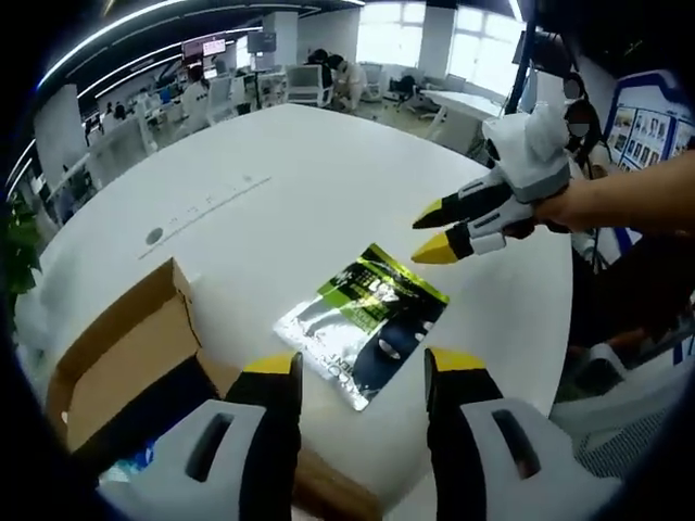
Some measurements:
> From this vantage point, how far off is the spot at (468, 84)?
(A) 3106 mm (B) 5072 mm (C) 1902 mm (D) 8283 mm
A
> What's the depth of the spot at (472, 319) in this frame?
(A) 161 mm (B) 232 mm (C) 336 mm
B
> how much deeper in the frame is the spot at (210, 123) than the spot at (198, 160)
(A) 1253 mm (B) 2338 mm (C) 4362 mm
A
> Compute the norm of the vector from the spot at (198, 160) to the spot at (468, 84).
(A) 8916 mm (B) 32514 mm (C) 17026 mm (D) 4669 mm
D
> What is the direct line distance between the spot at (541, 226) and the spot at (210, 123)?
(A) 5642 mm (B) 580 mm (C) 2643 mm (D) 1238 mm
C
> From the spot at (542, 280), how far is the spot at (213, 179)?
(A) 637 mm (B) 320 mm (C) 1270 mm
A
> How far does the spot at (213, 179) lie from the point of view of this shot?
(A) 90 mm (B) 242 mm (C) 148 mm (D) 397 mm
D
